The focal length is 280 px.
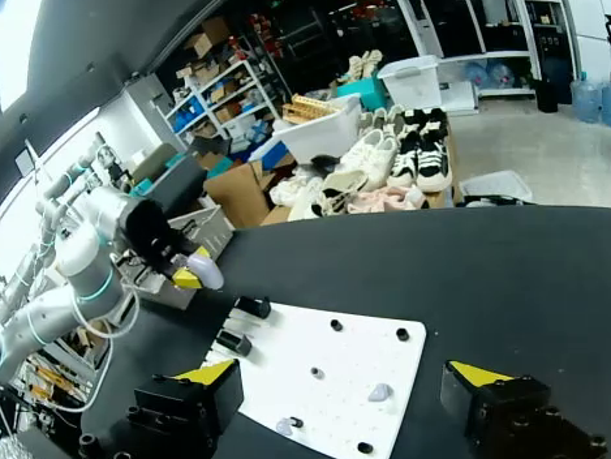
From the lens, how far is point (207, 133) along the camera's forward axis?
4237 mm

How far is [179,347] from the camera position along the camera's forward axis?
43.8cm

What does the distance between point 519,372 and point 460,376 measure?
7.09 inches

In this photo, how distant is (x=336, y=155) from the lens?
1291 mm

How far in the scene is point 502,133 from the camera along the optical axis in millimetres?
1754

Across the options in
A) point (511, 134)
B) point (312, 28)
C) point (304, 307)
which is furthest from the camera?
point (312, 28)

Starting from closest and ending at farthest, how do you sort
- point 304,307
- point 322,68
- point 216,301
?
point 304,307 < point 216,301 < point 322,68

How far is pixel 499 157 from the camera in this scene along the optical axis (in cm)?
155.9

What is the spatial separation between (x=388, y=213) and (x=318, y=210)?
47.9 centimetres

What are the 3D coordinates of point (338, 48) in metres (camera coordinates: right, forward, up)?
(0.334, 3.068, 2.416)

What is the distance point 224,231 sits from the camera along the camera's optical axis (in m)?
0.623

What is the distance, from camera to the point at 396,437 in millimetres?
185

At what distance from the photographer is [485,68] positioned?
2.006 m

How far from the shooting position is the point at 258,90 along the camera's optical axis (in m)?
3.331

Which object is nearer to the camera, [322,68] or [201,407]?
[201,407]

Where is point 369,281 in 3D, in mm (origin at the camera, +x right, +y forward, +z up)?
(82, 343, -66)

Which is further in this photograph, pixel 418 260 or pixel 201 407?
pixel 418 260

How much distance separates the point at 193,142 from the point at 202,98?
3.010ft

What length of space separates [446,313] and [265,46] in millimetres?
3703

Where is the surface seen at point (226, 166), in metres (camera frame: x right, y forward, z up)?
(-1.020, 3.352, 0.815)

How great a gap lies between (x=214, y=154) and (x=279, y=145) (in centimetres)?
192.5

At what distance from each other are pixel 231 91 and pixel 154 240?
3.725 m

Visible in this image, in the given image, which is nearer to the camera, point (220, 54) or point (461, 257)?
point (461, 257)
